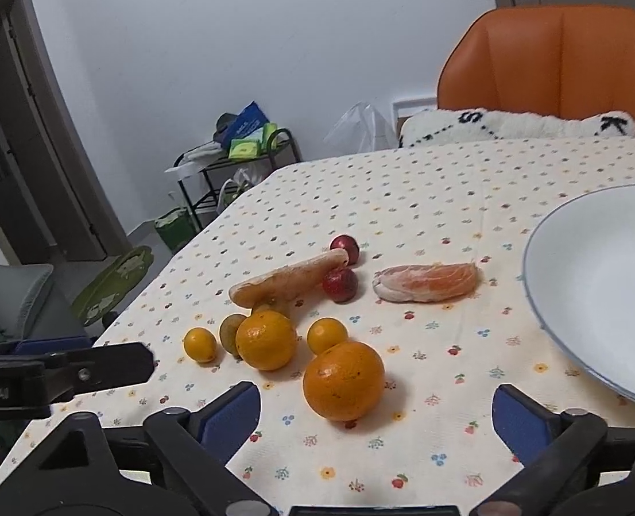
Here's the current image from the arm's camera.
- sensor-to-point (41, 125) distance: 2.28 m
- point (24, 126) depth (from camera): 2.33 m
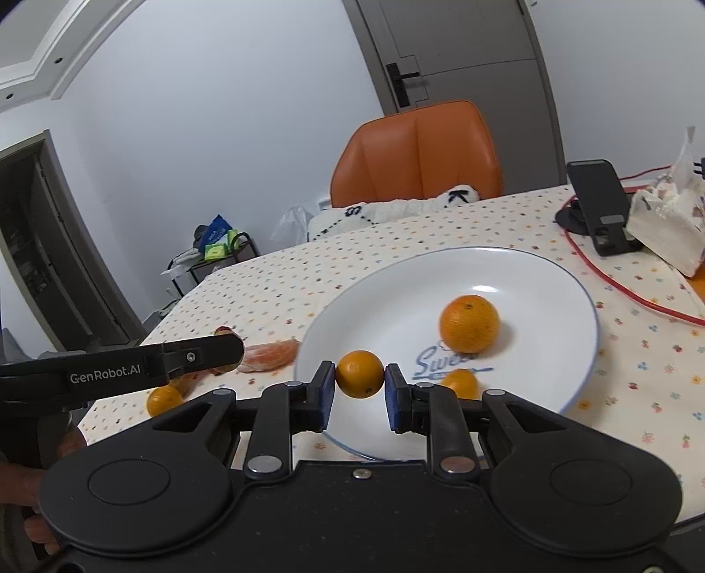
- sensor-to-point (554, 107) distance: 1.26 m
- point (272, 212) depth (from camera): 1.86 m
